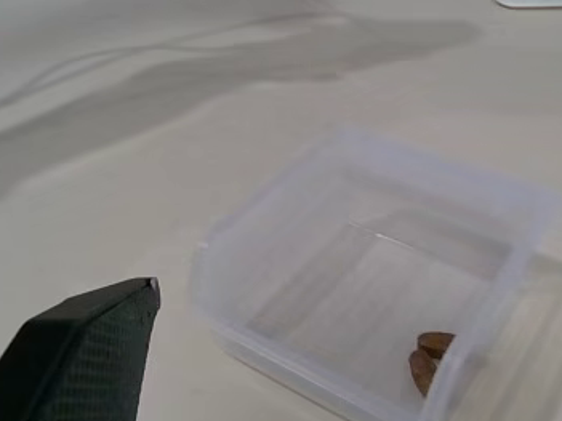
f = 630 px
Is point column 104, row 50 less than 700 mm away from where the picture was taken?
yes
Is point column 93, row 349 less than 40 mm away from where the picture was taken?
no
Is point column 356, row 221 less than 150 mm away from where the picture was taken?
no
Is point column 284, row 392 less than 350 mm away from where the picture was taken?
yes
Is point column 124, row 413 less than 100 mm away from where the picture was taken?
yes
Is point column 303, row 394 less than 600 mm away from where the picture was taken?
yes
